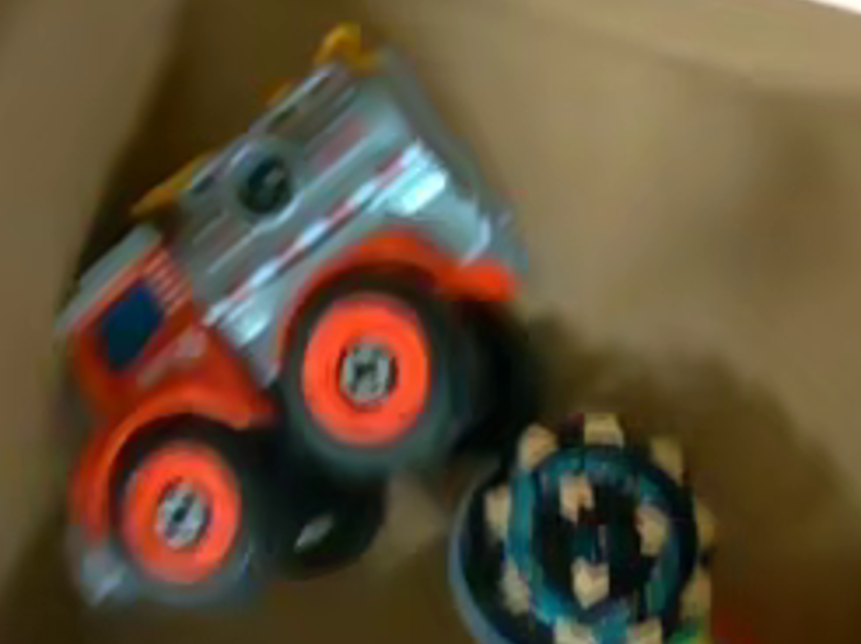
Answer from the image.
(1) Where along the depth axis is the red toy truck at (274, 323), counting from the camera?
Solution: ~8 inches
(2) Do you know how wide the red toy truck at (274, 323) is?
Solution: ~4 inches
